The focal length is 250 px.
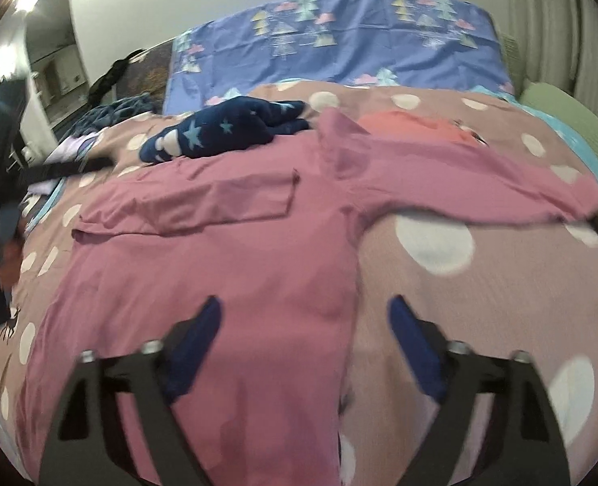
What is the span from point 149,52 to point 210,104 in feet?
1.945

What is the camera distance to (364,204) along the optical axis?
195 millimetres

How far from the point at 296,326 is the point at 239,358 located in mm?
42

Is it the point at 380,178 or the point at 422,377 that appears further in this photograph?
the point at 380,178

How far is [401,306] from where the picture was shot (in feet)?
0.347

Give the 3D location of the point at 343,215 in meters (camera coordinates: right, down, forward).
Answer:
(0.035, -0.021, 0.192)

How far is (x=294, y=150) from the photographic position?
299 mm

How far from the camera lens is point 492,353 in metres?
0.107

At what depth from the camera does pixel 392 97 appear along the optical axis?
18.90 inches

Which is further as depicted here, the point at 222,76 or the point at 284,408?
the point at 222,76

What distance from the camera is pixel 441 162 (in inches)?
8.91

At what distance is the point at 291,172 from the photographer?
249 mm

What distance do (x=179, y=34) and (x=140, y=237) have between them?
3.901 ft

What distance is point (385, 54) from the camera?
0.668m

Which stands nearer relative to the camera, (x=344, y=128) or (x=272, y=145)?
(x=344, y=128)

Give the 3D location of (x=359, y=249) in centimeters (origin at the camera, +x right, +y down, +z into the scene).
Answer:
(4.5, 0.5, 17.9)

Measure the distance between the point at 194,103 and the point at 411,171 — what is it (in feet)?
2.980

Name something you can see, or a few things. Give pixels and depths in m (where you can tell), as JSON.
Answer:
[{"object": "folded navy star-print garment", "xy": [224, 133], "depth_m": 0.354}, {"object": "blue patterned pillow", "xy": [336, 44], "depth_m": 0.687}, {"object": "dotted bedspread", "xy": [465, 298], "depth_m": 0.135}, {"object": "orange-pink garment", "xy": [417, 125]}, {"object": "green cushion", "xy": [562, 113]}]
